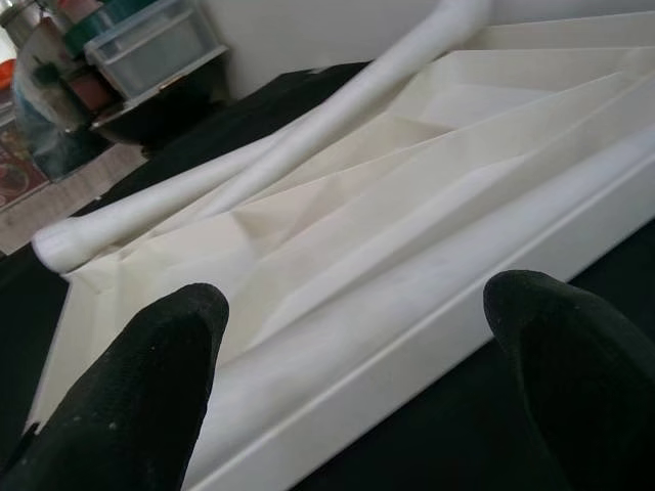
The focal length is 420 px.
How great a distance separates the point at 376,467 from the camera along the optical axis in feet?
0.621

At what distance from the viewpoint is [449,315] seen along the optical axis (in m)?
0.188

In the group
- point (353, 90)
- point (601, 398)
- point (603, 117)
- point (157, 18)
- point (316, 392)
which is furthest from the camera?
point (157, 18)

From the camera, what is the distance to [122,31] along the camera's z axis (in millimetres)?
915

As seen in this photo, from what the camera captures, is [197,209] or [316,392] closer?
[316,392]

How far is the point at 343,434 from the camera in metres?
0.193

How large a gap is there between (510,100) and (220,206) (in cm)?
29.0

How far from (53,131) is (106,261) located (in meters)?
0.973

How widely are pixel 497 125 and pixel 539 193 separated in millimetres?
116

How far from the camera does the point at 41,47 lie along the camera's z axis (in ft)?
3.714

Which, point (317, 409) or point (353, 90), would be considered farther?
point (353, 90)

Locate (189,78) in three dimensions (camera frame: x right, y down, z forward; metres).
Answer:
(-0.328, -0.387, 0.973)

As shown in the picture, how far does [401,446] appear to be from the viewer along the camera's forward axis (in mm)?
192

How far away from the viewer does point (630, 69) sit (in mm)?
279

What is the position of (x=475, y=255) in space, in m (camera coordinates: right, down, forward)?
(0.069, 0.006, 0.196)

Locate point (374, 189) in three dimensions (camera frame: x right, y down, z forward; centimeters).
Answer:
(3.2, -3.9, 30.4)

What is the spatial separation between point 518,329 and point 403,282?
10.7cm

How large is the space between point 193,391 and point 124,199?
42.2 cm

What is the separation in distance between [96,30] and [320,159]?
877 mm

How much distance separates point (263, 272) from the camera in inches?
11.45

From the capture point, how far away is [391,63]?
42.2 cm

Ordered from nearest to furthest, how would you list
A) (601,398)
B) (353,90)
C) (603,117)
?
(601,398), (603,117), (353,90)

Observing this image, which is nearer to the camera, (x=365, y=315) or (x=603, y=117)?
(x=365, y=315)
